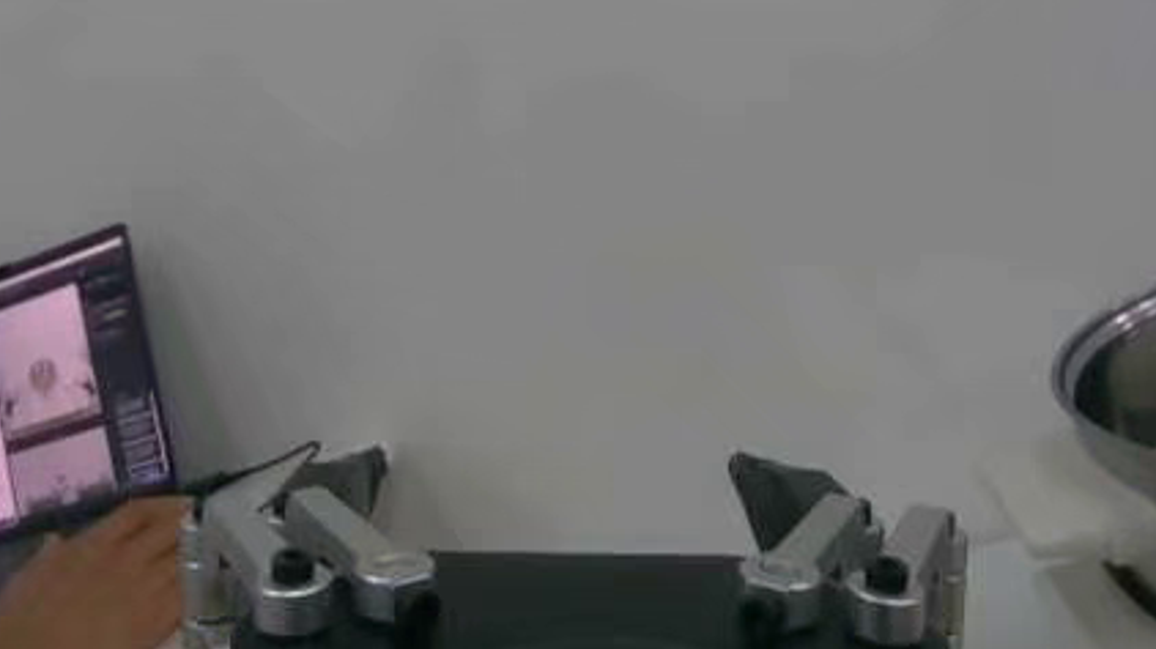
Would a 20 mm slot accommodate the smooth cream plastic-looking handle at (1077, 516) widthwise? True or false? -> false
